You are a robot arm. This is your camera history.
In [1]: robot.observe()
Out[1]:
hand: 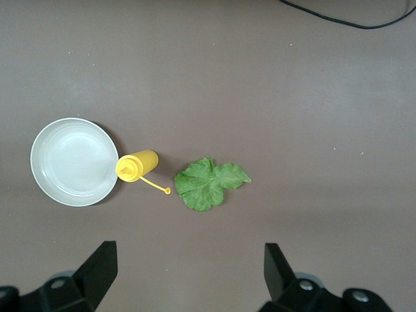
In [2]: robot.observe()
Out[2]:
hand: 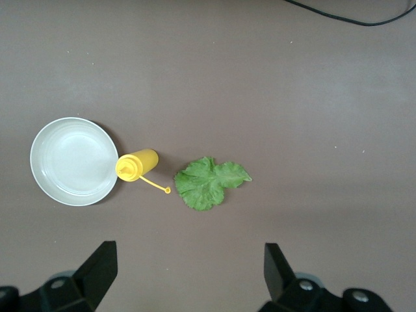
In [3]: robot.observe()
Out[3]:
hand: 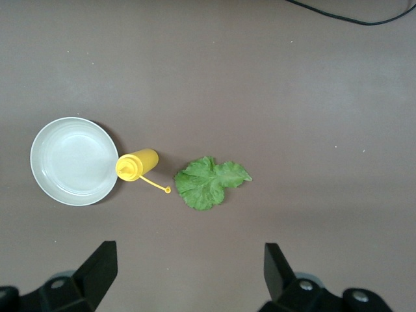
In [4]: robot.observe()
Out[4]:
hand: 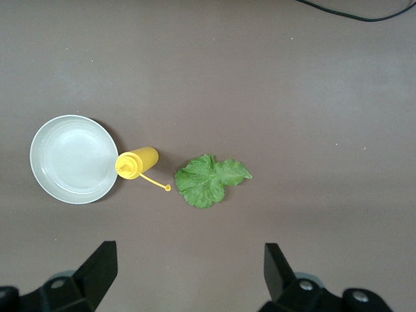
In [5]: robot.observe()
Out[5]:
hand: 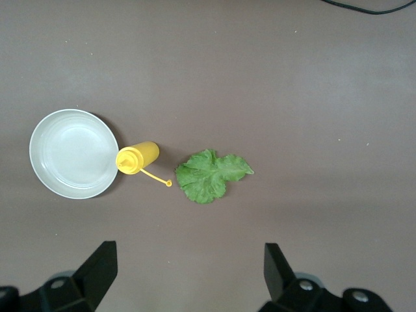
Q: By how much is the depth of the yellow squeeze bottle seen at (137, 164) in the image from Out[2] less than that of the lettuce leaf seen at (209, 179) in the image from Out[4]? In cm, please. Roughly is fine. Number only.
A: 13
